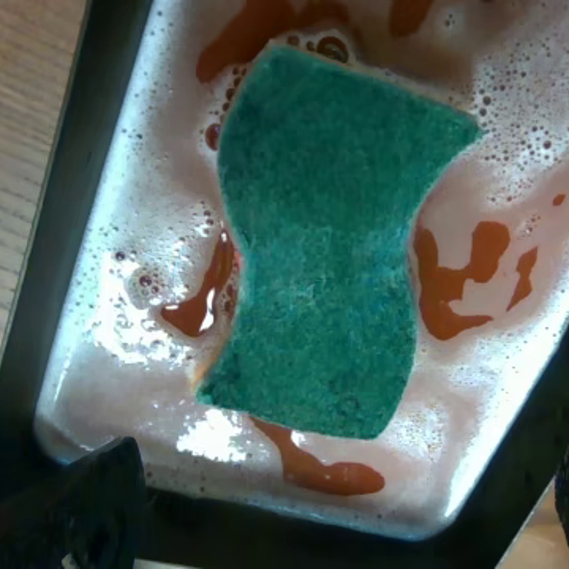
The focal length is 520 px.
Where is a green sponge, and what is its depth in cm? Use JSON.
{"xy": [339, 149], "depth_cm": 14.8}
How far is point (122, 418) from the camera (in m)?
0.188
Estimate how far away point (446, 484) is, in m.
0.222
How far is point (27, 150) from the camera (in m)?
0.161
